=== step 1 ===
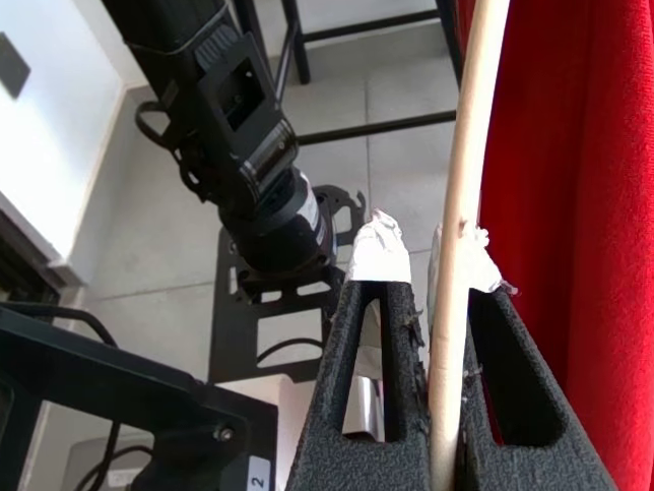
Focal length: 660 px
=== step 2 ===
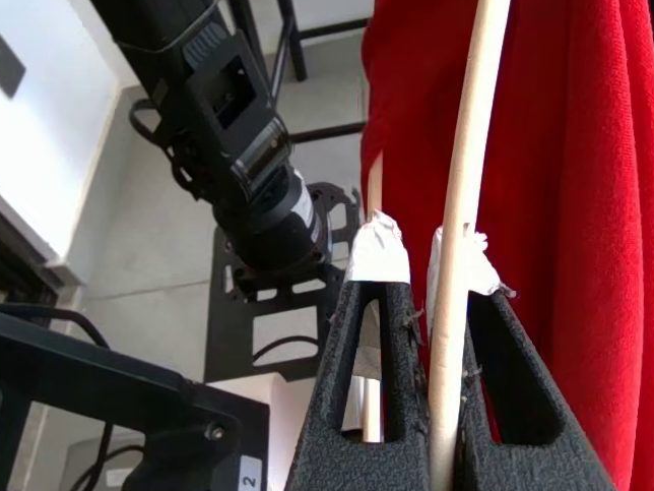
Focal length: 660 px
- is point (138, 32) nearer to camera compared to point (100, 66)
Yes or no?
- Yes
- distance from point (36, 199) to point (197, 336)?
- Close to 0.45 m.
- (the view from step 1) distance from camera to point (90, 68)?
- Roughly 1.69 m.
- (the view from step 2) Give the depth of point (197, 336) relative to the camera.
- It's 1.34 m away.
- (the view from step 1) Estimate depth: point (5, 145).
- Roughly 1.34 m from the viewpoint.
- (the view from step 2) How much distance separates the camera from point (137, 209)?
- 1.65 m, roughly.
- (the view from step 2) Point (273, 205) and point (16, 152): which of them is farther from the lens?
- Point (16, 152) is more distant.
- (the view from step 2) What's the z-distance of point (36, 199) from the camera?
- 1.42 m.
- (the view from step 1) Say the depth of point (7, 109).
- Depth: 1.36 m.
